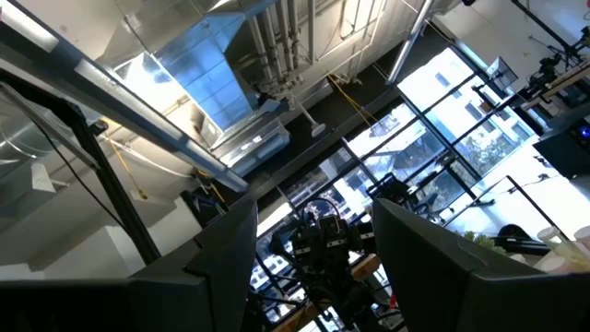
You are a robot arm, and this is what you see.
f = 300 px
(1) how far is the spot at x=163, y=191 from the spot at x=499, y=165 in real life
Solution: About 432 cm.
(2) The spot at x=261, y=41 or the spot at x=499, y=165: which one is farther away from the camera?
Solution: The spot at x=499, y=165.
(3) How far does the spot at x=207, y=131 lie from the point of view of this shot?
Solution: About 341 cm.
